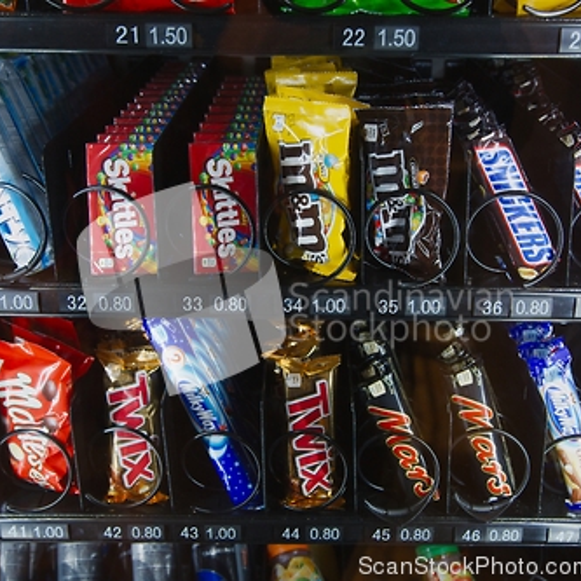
The span of the chocolate bar wrapper located at x=506, y=182 from edge to edge is 3.8 cm.
The true length of the chocolate bar wrapper located at x=506, y=182, not its pixel size, is 15.4 cm.
Relative to the camera, the snack bag located at x=309, y=173 sits at a depth of 91.5 cm.
